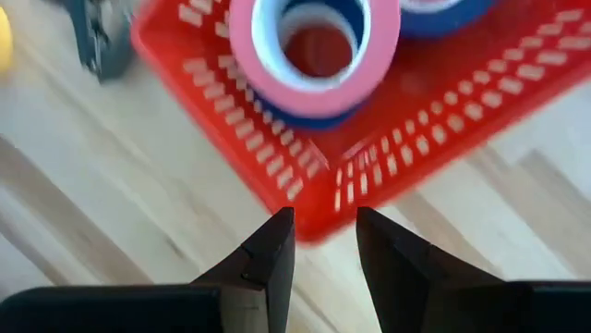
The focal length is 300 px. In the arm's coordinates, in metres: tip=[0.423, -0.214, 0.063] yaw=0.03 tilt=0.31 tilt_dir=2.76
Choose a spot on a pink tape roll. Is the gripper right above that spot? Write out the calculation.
Pink tape roll: at (300, 56)
Spot straight below the gripper: (335, 203)
Gap right in the picture ~ -0.027 m
Gap up in the picture ~ 0.063 m
Picture right, in the arm's axes = (cos(yaw), sin(yaw)) = (cos(0.03), sin(0.03)) = (1.000, 0.030)
Picture up, in the arm's axes = (-sin(yaw), cos(yaw)) = (-0.030, 1.000)
Move = gap right * picture right + gap up * picture up = -0.027 * (1.000, 0.030) + 0.063 * (-0.030, 1.000) = (-0.029, 0.062) m
Goal = tip + move = (0.423, -0.214) + (-0.029, 0.062) = (0.394, -0.152) m
Distance to move = sqrt((-0.029)**2 + 0.062**2) = 0.068 m
Lined up (within 0.02 m)? 0.068 >= 0.02, so no
